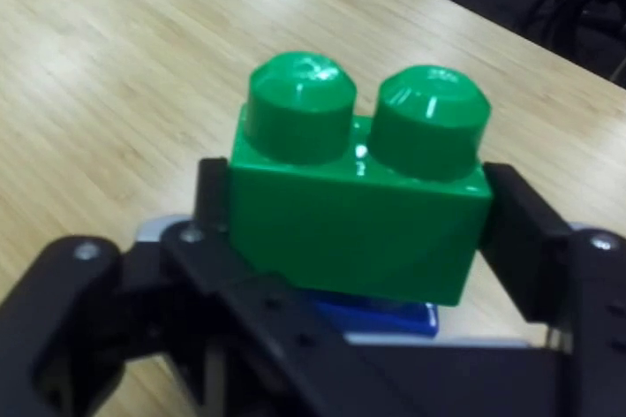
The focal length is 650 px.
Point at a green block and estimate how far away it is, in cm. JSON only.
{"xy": [359, 193], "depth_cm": 15.1}
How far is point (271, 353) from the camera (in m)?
0.08
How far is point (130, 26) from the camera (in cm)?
32.9
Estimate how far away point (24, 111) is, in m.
0.27
